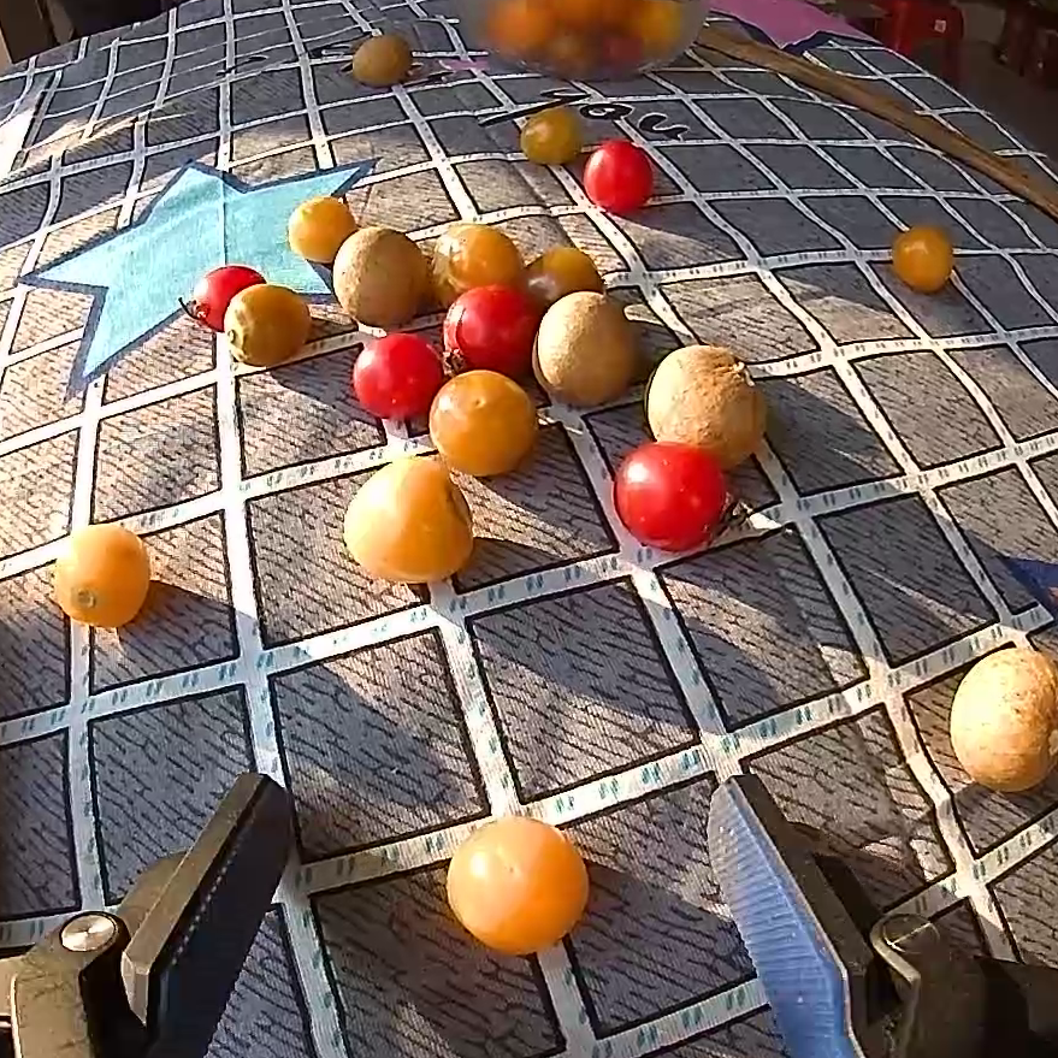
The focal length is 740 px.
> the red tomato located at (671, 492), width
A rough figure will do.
I'd estimate 2 cm.
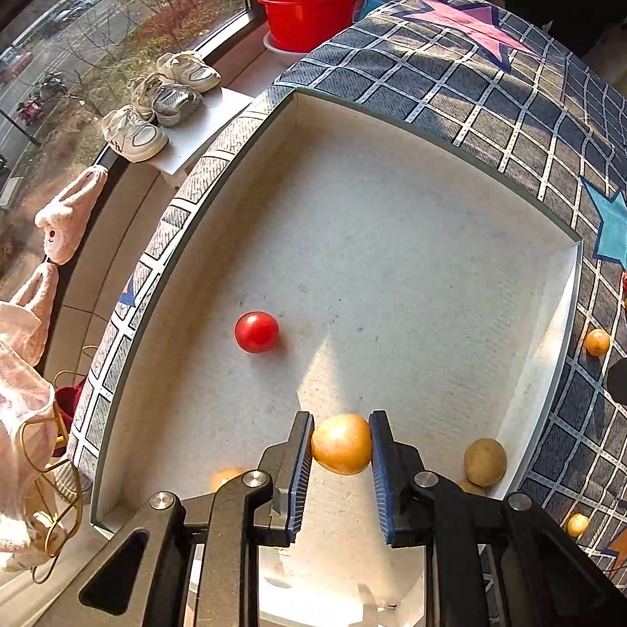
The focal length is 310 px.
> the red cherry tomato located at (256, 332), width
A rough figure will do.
I'd estimate 2 cm.
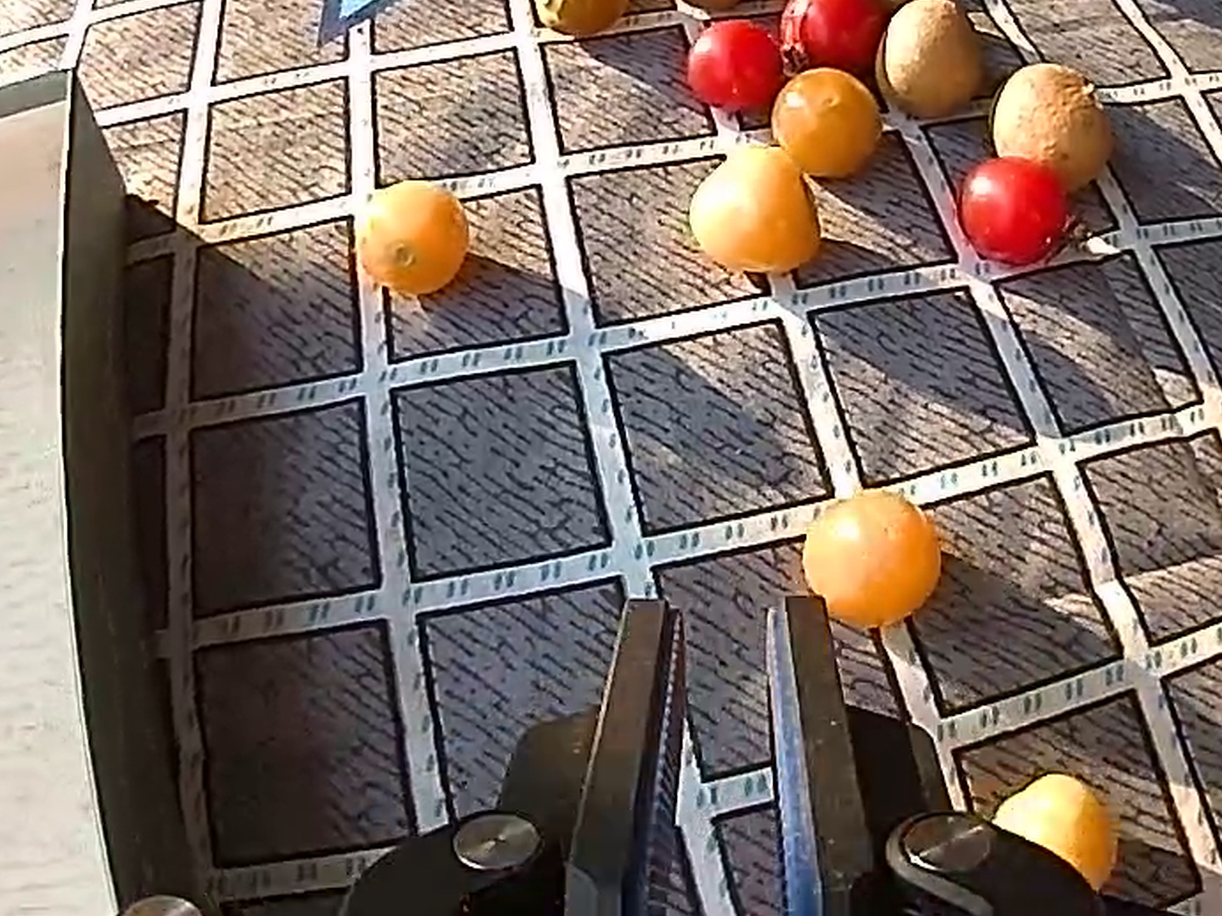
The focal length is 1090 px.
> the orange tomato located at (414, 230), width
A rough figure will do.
I'd estimate 2 cm.
